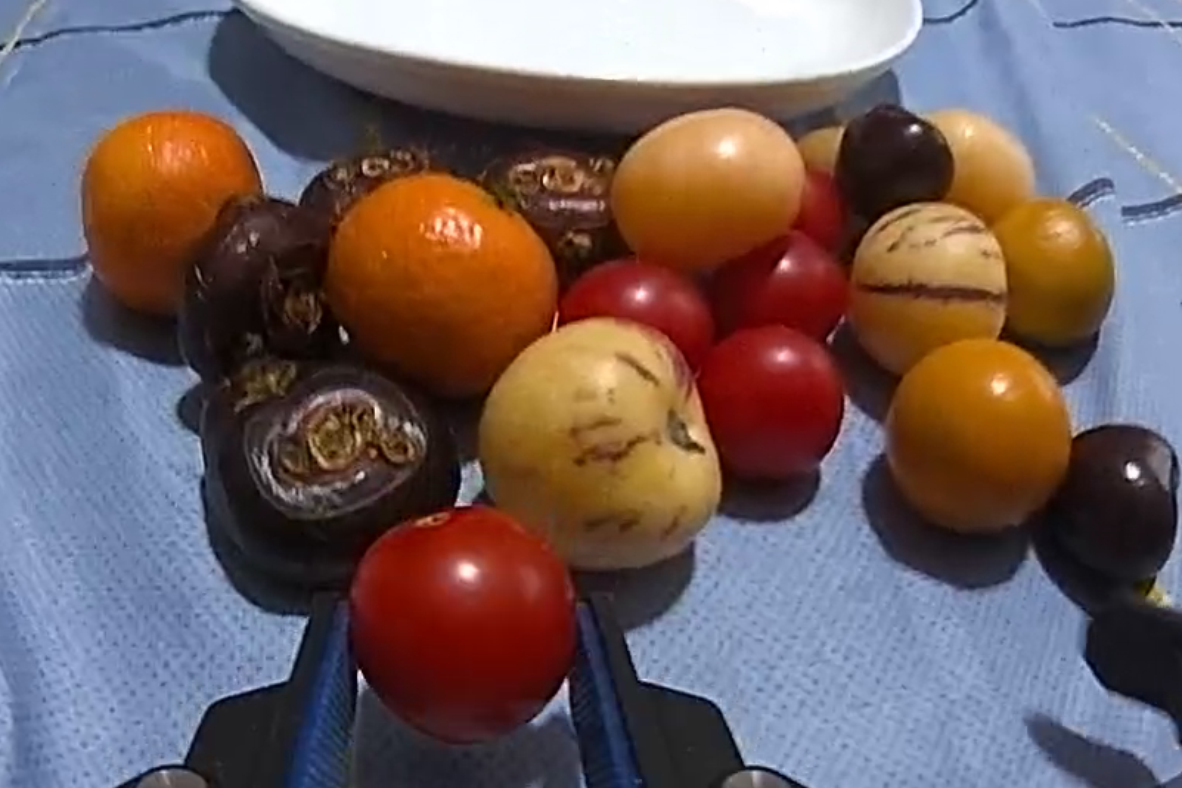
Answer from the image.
If the image is covered over from the bottom upward, is the round red tomato at pixel (467, 620) hidden before the dark brown mangosteen? Yes.
A tight bounding box around the dark brown mangosteen must grow to also include the cream striped melon-like fruit at pixel (599, 447). Which side edge has to be pushed outward, the right or left one? Right.
Working right-to-left across the frame, which of the dark brown mangosteen and the cream striped melon-like fruit at pixel (599, 447) gets handled last, the cream striped melon-like fruit at pixel (599, 447) or the dark brown mangosteen? The dark brown mangosteen.
